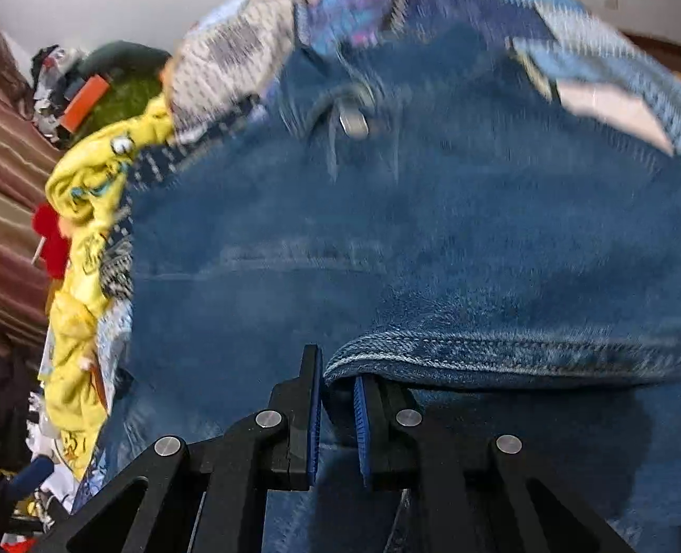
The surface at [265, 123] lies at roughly 24.3 cm from the camera.
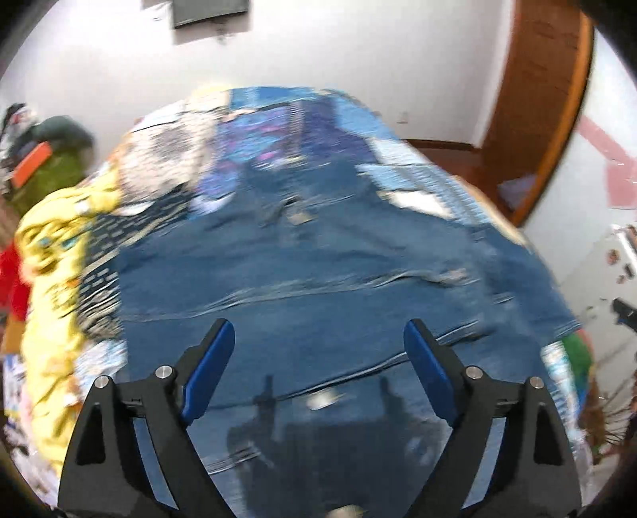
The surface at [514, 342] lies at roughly 20.5 cm from the camera.
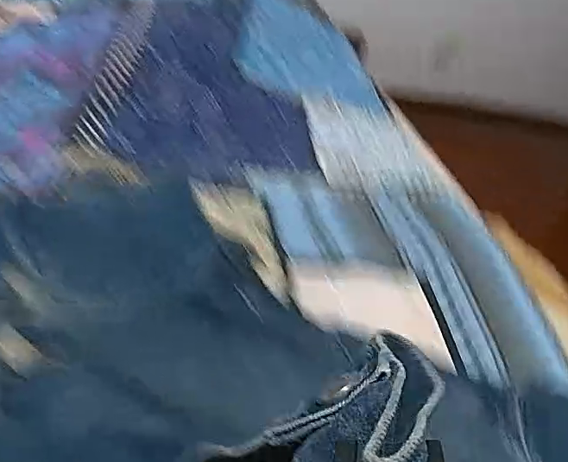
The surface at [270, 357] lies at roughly 27.0 cm from the camera.
